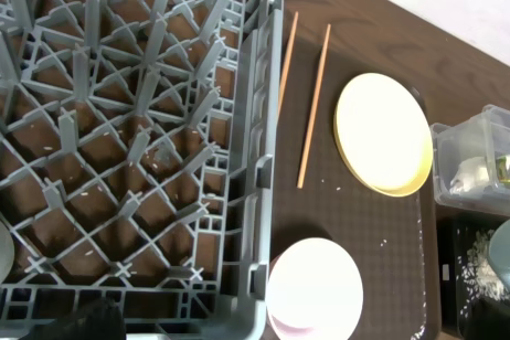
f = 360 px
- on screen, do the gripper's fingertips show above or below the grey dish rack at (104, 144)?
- In the photo, the gripper's fingertips are below the grey dish rack at (104, 144).
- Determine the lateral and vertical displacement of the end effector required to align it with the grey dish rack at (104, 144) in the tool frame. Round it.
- It's 18 centimetres left and 4 centimetres down.
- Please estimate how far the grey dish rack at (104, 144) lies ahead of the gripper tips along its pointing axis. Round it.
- Close to 26 centimetres.
